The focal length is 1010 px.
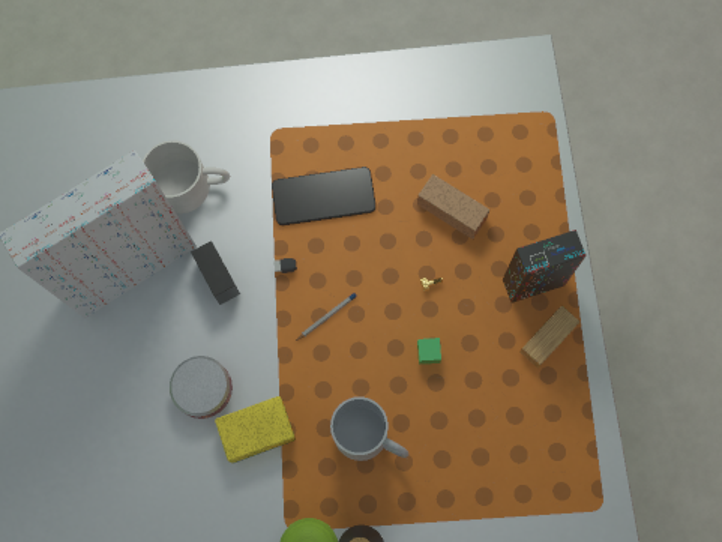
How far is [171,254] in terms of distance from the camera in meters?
1.472

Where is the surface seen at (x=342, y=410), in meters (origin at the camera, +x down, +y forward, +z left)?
(0.192, 1.393, 0.025)

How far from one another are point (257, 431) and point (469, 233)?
16.50 inches

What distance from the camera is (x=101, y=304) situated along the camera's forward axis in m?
1.471

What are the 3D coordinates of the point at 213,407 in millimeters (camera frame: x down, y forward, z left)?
(190, 1410, 204)

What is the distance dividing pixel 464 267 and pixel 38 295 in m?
0.631

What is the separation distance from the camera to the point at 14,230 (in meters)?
1.217

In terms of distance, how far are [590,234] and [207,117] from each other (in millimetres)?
1132

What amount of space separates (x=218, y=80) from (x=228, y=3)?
1044 mm

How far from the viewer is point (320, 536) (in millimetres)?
1331

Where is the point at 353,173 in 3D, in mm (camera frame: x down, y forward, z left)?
(-148, 1523, 11)

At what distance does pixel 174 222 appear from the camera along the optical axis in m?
1.377

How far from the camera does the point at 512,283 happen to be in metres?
1.420

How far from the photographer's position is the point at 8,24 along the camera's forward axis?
2.539 m

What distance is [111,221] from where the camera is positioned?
1.252 m

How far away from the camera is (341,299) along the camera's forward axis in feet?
4.861
